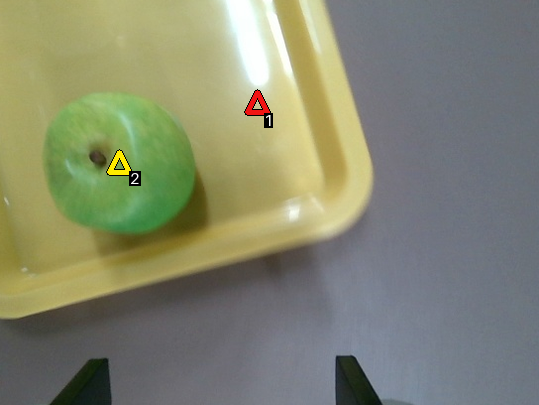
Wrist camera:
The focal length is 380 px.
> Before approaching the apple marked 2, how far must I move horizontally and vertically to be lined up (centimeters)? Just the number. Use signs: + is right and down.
(-5.1, -8.6)
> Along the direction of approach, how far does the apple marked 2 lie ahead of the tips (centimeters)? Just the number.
3.2
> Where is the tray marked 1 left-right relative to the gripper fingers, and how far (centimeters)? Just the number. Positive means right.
1.8
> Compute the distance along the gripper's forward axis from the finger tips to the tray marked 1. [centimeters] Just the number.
10.6
